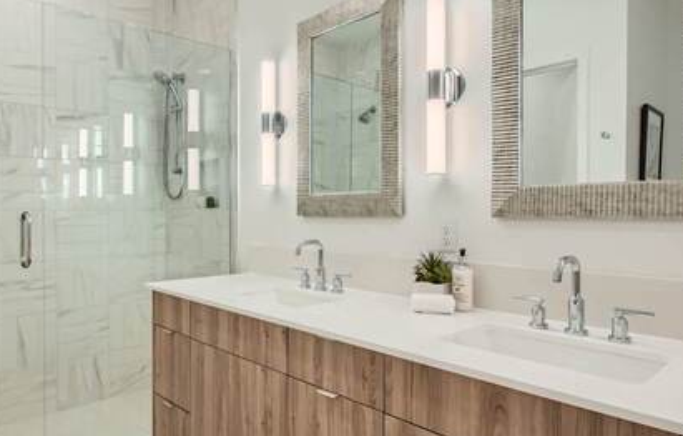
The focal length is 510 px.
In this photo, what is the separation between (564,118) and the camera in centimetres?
149

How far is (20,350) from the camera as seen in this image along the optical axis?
8.09ft

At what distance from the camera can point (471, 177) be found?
1.70 meters

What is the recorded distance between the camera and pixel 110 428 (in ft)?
7.95

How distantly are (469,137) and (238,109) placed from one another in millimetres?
1429

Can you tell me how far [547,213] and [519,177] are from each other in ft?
0.47

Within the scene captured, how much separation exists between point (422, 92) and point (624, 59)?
652mm

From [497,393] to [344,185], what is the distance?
4.10 feet

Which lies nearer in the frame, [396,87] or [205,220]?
[396,87]

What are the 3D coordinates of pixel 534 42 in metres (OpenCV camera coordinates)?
(0.58, -0.53, 1.55)

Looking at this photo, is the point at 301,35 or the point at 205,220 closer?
the point at 301,35

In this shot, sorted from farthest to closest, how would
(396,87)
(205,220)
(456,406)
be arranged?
(205,220) → (396,87) → (456,406)

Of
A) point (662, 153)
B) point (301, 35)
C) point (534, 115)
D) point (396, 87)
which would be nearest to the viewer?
point (662, 153)

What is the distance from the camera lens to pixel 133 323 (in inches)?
108

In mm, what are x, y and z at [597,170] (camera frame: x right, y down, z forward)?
(702, -131, 1423)

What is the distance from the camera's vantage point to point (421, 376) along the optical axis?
1.18 m

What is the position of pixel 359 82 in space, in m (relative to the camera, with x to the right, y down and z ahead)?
(0.07, -0.56, 2.08)

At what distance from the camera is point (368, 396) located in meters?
1.30

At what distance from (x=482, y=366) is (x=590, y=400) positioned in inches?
8.6

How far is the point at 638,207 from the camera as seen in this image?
1.33 metres

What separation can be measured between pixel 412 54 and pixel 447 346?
3.71 ft

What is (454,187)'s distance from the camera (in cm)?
175

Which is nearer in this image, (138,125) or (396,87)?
(396,87)
